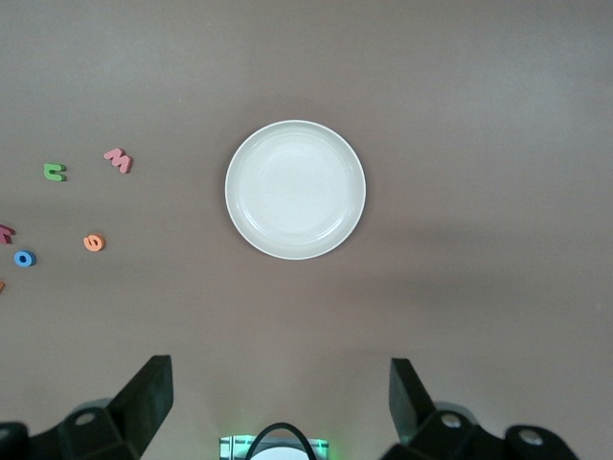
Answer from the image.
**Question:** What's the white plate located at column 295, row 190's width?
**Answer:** 19.8 centimetres.

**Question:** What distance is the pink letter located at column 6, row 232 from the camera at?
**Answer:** 54.4 centimetres.

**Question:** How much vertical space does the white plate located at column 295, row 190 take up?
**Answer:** 1.8 centimetres.

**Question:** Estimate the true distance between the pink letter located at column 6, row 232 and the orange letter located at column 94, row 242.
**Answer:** 12.6 centimetres.

